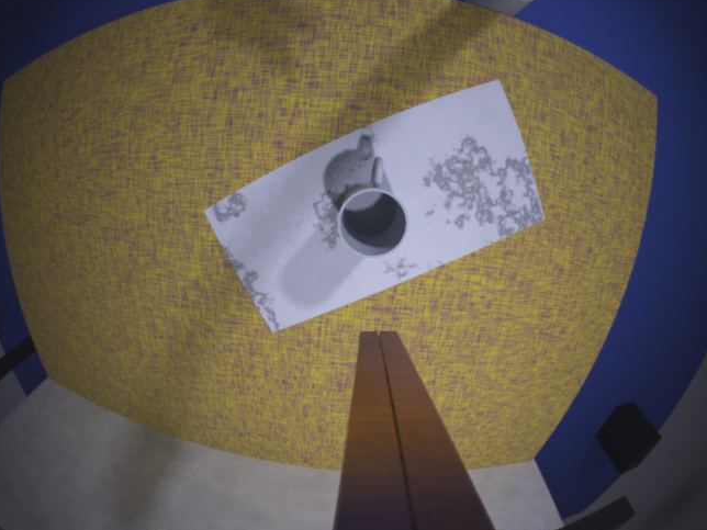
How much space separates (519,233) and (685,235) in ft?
7.830

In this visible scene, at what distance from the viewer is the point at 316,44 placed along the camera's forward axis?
344 millimetres

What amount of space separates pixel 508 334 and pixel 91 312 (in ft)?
2.960

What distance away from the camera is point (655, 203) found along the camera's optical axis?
118.2 cm

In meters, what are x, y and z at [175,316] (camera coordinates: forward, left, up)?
(0.495, 0.340, -0.099)

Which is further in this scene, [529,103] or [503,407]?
[503,407]

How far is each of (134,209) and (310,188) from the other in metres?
0.328

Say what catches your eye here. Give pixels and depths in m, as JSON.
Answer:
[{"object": "mug", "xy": [372, 217], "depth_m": 0.425}]

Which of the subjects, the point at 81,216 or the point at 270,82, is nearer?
the point at 270,82

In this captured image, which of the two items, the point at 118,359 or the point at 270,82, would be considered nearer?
the point at 270,82

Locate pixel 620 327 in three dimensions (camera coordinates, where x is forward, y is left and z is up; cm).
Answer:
(147.6, -188.2, -44.1)

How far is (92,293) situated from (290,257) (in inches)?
19.43

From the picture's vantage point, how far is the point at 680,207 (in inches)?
46.15

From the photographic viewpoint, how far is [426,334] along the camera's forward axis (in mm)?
494

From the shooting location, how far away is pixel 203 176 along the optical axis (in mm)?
409

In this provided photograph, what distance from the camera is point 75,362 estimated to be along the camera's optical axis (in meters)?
0.570

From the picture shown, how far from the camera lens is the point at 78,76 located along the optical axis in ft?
1.078

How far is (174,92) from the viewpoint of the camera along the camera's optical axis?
1.187 ft
